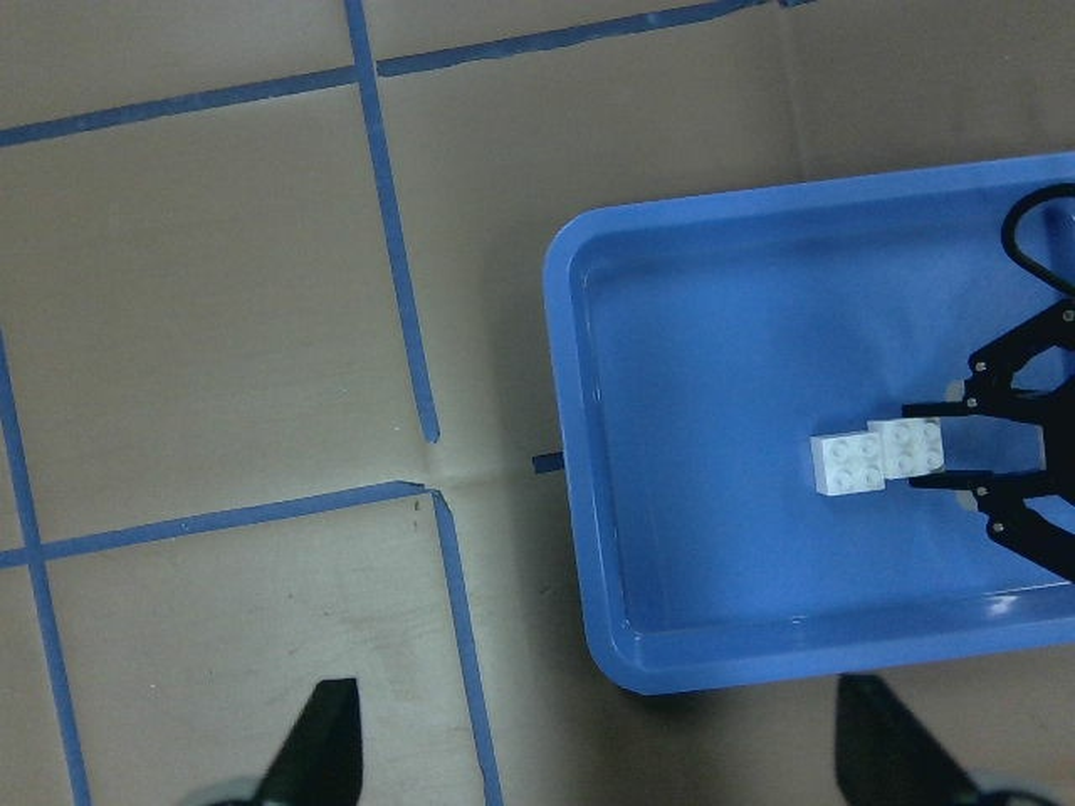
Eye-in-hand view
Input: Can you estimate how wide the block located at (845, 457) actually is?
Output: Approximately 0.035 metres
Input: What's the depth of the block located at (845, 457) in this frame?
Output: Approximately 0.430 metres
